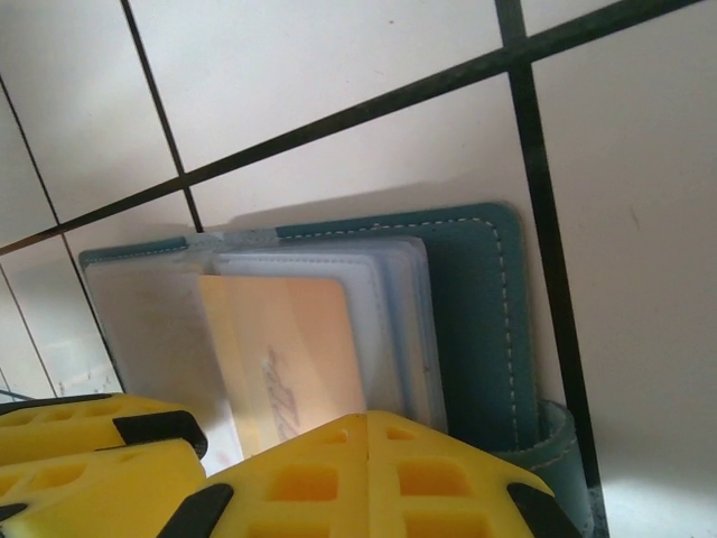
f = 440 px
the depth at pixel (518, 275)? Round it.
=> The depth is 8 centimeters.
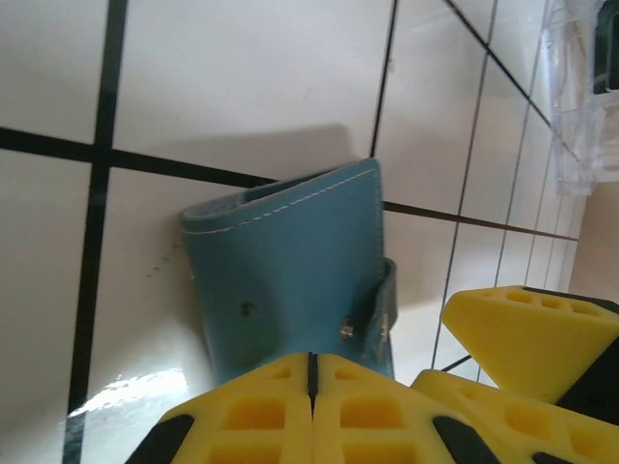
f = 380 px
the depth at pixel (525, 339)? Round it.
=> The depth is 16 centimeters.
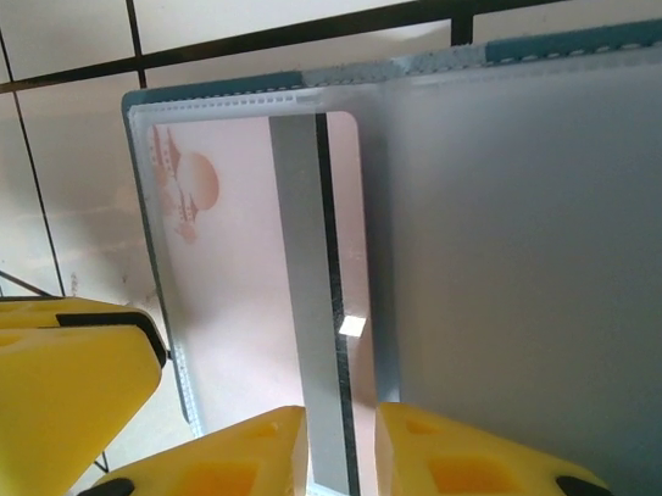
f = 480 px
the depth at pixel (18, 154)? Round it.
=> The depth is 22 centimeters.
